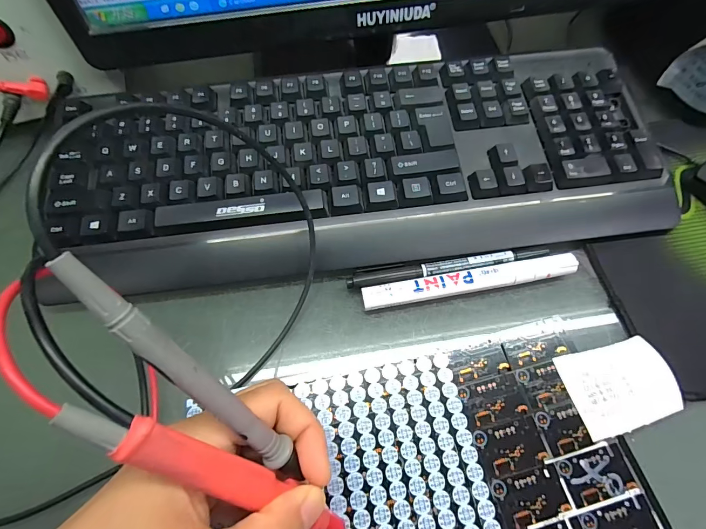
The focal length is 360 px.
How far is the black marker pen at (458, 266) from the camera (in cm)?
24.9
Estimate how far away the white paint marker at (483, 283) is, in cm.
24.1
